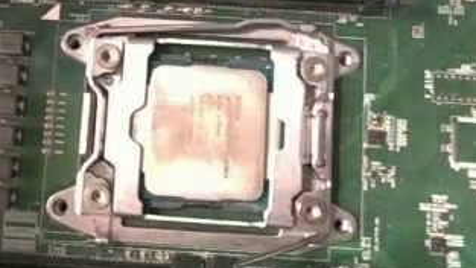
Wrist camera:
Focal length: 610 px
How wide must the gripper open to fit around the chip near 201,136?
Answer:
about 42mm
